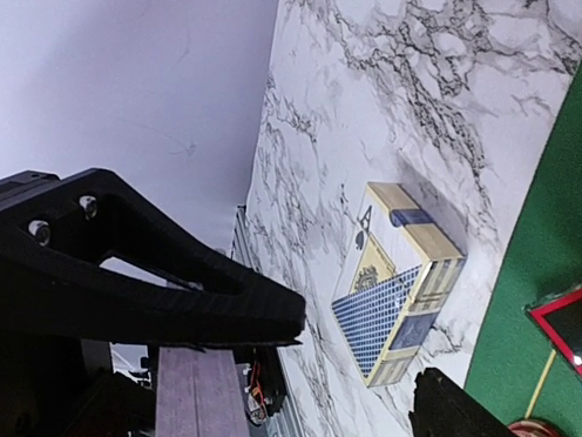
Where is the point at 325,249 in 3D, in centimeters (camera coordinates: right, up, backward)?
(2.7, -2.4, -31.0)

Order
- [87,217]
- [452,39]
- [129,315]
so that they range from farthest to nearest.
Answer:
[452,39], [87,217], [129,315]

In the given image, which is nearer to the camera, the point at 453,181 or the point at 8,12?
the point at 453,181

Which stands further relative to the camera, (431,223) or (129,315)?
(431,223)

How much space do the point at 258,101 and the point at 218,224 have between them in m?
0.219

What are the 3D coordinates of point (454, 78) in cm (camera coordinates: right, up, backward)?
(7.5, 6.2, -16.5)

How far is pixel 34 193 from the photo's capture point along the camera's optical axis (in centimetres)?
8.9

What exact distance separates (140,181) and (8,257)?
53.1 cm

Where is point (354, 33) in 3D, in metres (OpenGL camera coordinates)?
(0.045, 0.124, -0.253)

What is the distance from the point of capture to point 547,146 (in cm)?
11.8

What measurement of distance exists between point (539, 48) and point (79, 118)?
1.713 ft

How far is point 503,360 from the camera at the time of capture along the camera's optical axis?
13.6cm

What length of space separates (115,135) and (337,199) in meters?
0.363

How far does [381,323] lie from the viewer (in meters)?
0.192

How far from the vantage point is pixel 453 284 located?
0.559 ft

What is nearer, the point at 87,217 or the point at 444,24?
the point at 87,217

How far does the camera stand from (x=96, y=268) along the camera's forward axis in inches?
3.03

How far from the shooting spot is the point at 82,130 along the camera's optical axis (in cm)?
48.9

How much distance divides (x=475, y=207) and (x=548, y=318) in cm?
6.2

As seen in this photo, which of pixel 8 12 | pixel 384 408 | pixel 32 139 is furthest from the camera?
pixel 32 139

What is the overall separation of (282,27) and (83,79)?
0.261 metres

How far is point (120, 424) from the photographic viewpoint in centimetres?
8.7

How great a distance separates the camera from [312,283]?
0.338m
